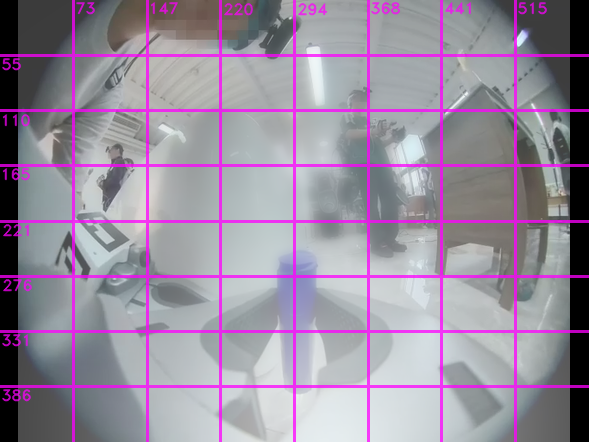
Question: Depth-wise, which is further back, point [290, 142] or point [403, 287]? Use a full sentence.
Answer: Of point [290, 142] and point [403, 287], the one farther from the camera is point [290, 142].

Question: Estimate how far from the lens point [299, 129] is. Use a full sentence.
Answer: From where the picture was taken, point [299, 129] is about 3.097 metres away.

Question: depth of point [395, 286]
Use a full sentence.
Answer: Measured from the camera, point [395, 286] is 0.499 metres away.

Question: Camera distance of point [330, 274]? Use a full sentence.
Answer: The range from the camera to point [330, 274] is 0.783 metres.

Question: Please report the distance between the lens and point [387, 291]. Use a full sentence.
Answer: Seen from the camera, point [387, 291] lies at a depth of 0.477 metres.

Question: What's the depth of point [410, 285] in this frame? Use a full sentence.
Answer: The depth of point [410, 285] is 0.467 metres.

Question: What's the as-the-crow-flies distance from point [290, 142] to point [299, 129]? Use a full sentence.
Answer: The segment joining point [290, 142] and point [299, 129] has a length of 0.454 metres.

